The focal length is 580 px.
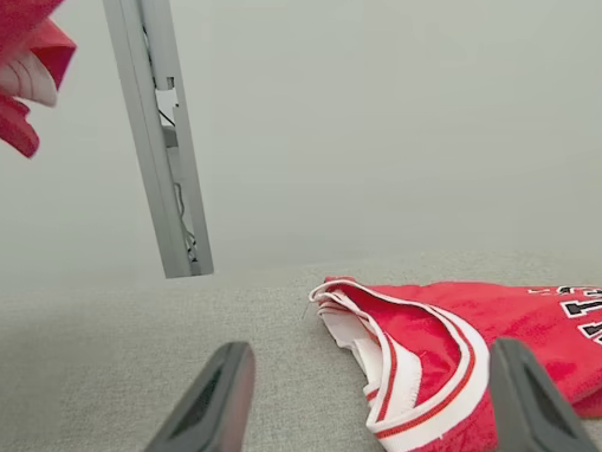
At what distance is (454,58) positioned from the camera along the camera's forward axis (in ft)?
2.341

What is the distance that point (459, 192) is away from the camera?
0.777 meters

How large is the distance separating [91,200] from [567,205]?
2.074 feet

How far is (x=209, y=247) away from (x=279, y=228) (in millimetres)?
95

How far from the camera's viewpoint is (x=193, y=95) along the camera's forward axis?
713 millimetres

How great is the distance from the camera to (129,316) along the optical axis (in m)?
0.433

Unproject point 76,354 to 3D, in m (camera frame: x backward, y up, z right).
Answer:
(-0.390, -0.084, -0.146)

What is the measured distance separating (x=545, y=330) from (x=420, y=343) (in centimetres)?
7.5

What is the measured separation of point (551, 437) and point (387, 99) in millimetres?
680

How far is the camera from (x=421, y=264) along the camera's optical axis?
0.505 metres

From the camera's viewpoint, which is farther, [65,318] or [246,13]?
[246,13]

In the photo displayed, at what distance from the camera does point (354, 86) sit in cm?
72.0

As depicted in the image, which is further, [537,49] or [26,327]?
[537,49]

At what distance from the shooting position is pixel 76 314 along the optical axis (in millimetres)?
445

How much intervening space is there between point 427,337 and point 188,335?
0.167 m

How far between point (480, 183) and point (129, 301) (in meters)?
0.500

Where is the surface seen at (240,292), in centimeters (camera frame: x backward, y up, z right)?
(-45.6, -5.3, -4.6)

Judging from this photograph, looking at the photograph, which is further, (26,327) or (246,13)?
(246,13)

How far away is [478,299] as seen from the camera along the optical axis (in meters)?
0.360

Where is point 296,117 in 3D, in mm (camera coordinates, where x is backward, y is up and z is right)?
(-731, 132, -5)

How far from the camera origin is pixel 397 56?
71.0 cm
